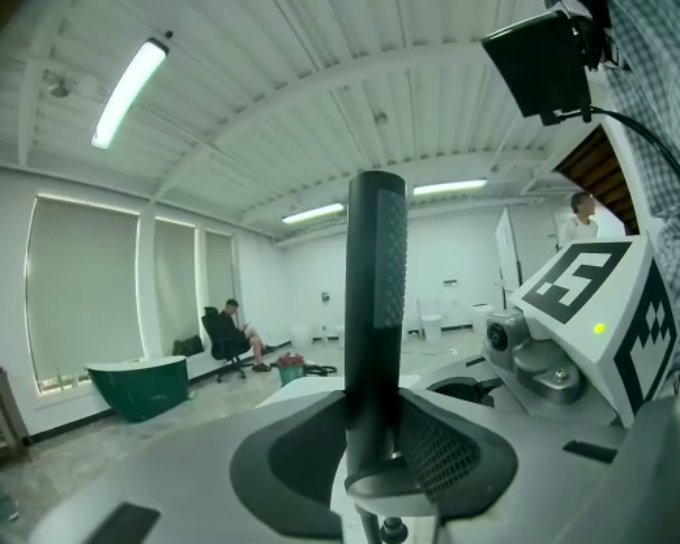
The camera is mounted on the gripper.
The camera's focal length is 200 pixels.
**Which one is deeper in the image, pixel (290,315) or pixel (466,326)?**
Pixel (290,315).

**Figure out whether pixel (246,135) or pixel (244,252) is nearer the camera.**
Pixel (246,135).

**Which of pixel (317,232) and pixel (204,183) is at the greater distance from the camera?**
Pixel (317,232).

**Pixel (509,193) is how far from the camera?**
3.54 m.

